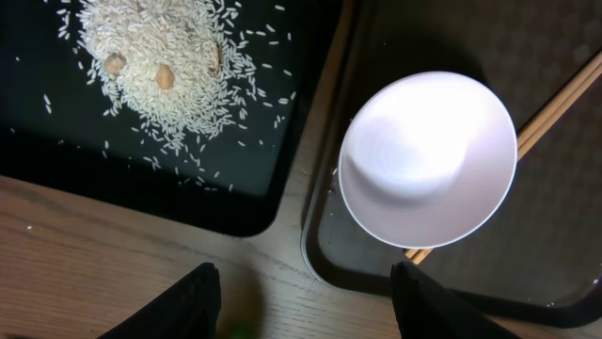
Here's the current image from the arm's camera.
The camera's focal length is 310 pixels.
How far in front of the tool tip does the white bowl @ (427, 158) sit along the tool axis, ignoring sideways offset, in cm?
14.9 cm forward.
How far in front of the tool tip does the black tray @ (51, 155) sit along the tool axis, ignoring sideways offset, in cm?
14.4 cm forward.
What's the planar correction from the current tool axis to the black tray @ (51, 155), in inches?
You'd move 7.7 in to the left and 0.8 in down.
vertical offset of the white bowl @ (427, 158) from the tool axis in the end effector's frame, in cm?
The gripper's vertical error to the white bowl @ (427, 158), expressed in its own frame, is 2.5 cm down.
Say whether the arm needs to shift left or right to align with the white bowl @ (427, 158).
Right!
